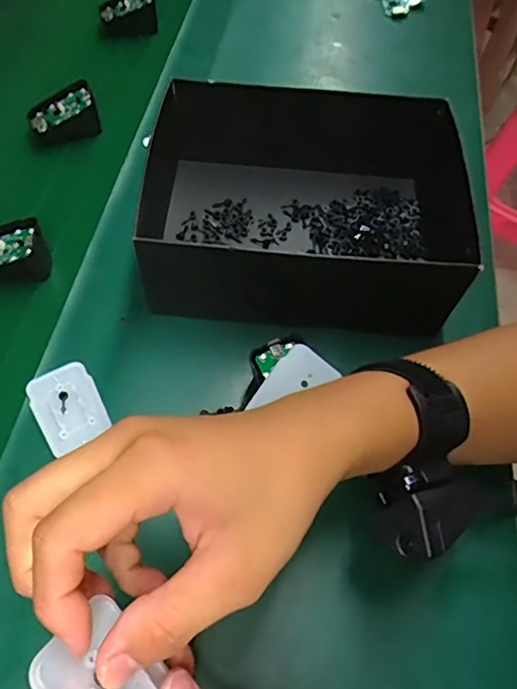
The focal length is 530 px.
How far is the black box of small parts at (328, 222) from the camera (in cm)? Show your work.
Opposite edges: (138, 207), (474, 207)
Actual size ≈ 27.4 cm
Size in the image = 474 − 138 = 336 px
Depth = focal length × actual size / size in the image = 530 × 27.4 / 336 = 43.2 cm
